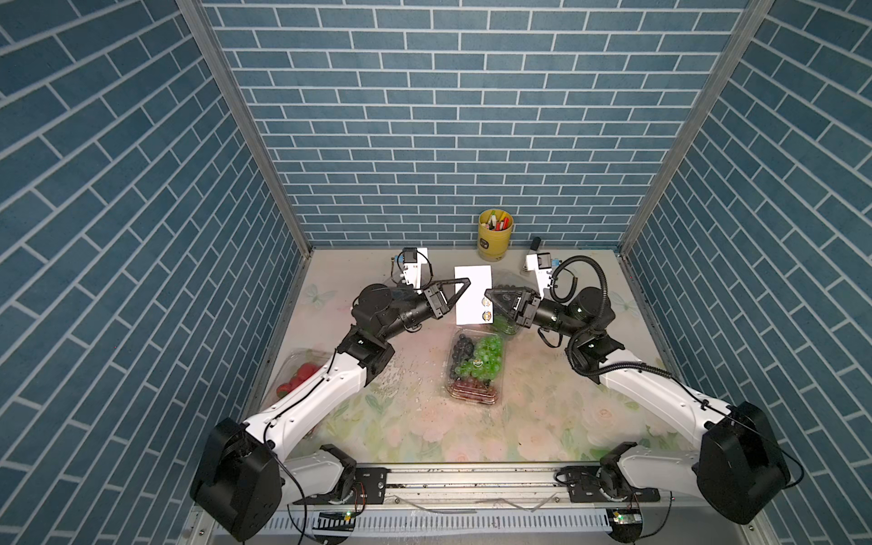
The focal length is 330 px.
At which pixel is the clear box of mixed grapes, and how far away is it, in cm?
(476, 358), 87.2 cm
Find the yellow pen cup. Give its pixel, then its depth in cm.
(494, 230), 109.4 cm
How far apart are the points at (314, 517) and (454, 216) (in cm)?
90.7
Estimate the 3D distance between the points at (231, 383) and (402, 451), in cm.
47.5
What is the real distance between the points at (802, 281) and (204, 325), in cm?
123.7
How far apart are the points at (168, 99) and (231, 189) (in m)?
0.226
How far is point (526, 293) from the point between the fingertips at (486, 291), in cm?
8.0
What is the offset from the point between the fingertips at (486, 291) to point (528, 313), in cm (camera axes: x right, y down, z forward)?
7.3, 3.8, -5.7
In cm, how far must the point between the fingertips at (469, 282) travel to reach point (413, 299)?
12.1
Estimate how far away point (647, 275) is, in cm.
115.1
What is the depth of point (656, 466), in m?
0.561
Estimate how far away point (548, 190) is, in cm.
108.9
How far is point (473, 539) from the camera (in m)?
0.692
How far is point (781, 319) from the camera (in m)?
0.677
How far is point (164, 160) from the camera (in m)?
0.654
